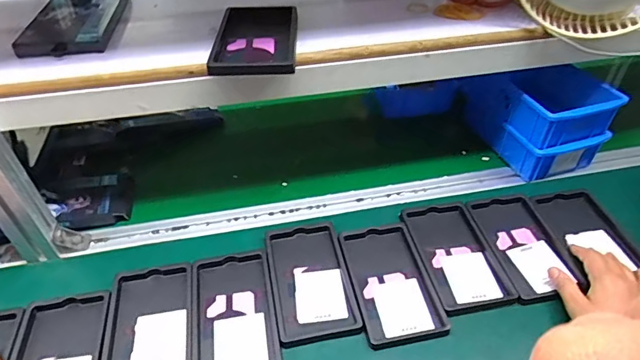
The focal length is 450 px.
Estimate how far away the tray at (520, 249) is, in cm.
58.5
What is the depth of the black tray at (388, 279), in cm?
54.6
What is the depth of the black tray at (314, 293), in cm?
55.1
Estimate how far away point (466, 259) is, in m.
0.567
